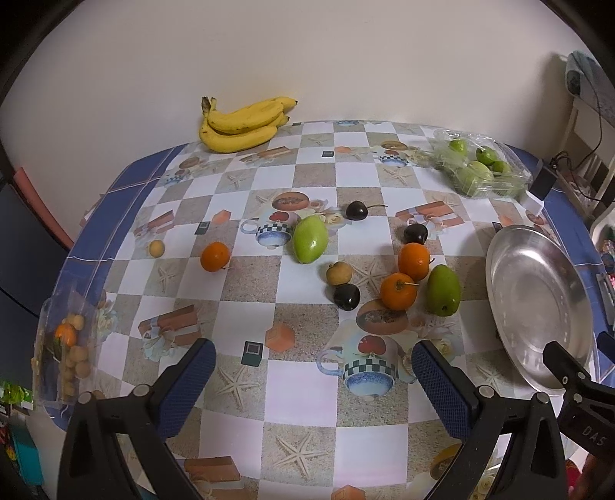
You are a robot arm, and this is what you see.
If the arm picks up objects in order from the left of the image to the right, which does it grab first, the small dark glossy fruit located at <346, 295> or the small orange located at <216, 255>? the small orange
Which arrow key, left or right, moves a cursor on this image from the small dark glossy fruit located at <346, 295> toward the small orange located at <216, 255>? left
